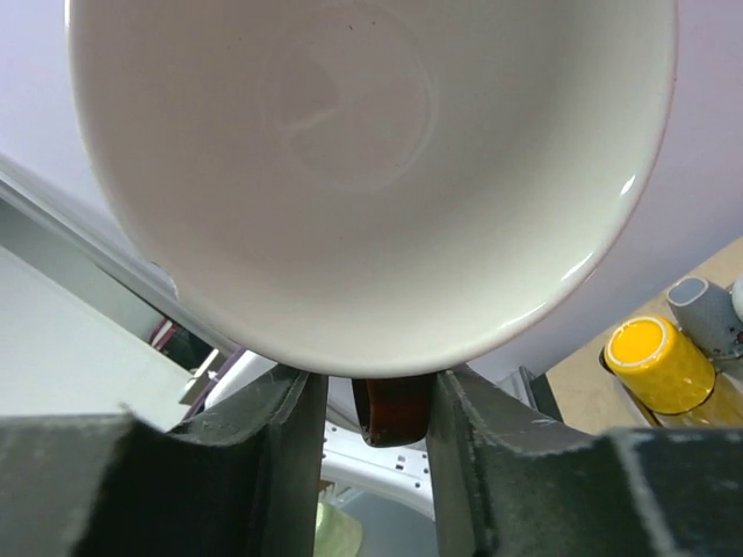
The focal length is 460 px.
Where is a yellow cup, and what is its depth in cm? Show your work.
Position in the image: (658, 364)
Opposite edges: (633, 392), (688, 337)
Apparent span = √((688 - 633)² + (392 - 337)²) = 78 px
Actual span ≈ 8.5 cm
Depth = focal length × actual span / apparent span = 460 × 8.5 / 78 = 50.1 cm
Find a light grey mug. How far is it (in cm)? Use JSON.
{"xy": [700, 302], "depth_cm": 49.0}
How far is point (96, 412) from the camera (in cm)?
236.8
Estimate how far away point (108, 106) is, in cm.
9.3
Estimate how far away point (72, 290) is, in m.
2.652
